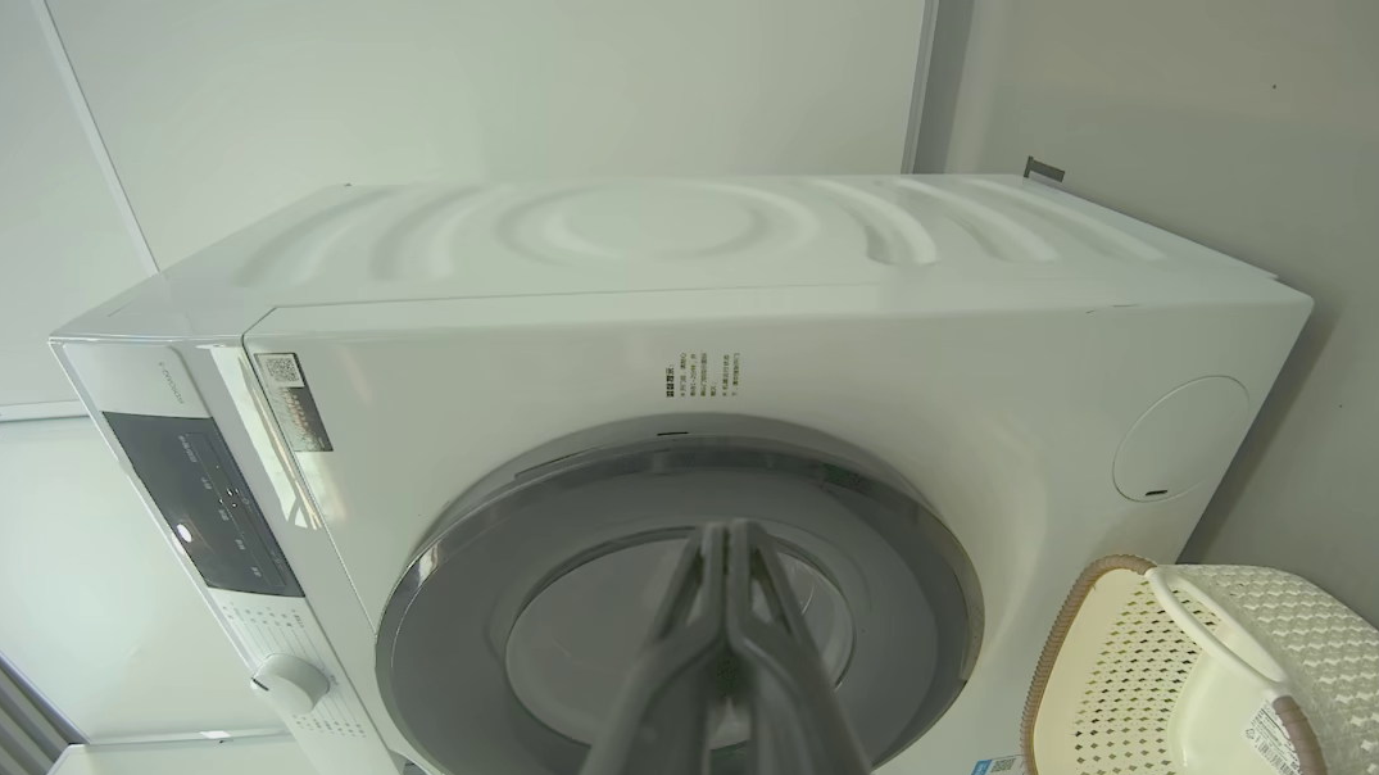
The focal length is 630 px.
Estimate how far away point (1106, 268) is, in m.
0.435
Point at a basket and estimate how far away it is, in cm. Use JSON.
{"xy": [1241, 733], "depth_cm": 50.4}
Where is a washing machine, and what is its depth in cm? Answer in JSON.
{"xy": [443, 393], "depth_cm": 36.4}
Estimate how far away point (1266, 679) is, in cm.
34.2
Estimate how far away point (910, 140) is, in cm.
93.0
